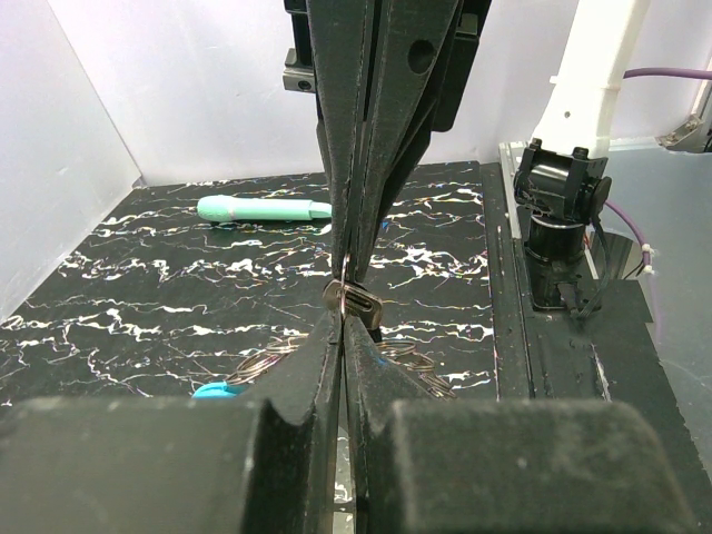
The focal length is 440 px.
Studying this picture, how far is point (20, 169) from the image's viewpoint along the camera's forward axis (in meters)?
0.694

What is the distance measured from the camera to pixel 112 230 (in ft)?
2.623

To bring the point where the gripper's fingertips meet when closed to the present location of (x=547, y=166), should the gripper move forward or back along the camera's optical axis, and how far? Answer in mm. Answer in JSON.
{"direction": "forward", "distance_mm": 301}

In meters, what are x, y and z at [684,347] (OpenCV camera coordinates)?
(0.329, 0.075, 0.420)

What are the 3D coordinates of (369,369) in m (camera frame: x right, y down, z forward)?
(0.005, 0.021, 0.094)

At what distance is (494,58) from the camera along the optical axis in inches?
26.43

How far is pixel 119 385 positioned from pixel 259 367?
17.5 centimetres

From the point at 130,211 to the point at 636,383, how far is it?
2.784 feet

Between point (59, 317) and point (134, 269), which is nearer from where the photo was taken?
point (59, 317)

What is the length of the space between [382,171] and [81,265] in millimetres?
745

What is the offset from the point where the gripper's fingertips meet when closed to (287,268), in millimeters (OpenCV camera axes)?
(-84, -21, 473)

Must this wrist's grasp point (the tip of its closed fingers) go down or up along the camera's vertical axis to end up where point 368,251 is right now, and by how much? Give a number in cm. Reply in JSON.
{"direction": "up", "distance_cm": 2.5}

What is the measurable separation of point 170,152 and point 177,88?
5.81 inches

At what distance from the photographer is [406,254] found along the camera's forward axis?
0.599 meters

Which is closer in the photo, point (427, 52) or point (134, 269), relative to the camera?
point (427, 52)

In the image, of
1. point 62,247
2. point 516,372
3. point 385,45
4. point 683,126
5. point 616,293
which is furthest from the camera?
point 62,247

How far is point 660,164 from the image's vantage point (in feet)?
2.138

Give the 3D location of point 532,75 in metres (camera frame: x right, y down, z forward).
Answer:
(0.290, -0.307, 0.678)

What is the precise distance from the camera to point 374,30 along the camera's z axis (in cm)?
13.1

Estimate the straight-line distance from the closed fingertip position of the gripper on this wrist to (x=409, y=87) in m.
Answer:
0.080

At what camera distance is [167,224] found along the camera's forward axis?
78.1 cm

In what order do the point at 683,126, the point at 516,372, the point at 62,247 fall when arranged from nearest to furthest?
1. the point at 516,372
2. the point at 683,126
3. the point at 62,247

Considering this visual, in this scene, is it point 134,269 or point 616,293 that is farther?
point 134,269

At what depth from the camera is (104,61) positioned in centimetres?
78.7

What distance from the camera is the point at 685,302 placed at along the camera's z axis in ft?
1.508

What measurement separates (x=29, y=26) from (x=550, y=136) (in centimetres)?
81.6

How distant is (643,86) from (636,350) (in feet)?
1.532
